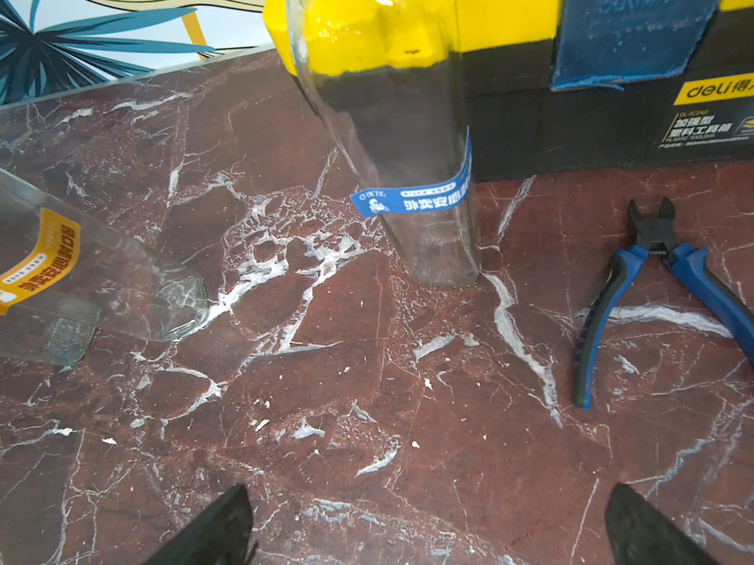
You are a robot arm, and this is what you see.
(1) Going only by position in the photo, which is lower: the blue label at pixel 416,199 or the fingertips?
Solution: The fingertips.
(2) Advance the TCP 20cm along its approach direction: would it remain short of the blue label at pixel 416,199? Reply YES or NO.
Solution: NO.
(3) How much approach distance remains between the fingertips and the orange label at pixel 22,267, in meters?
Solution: 0.124
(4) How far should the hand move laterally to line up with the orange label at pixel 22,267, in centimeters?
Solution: left: 23.2
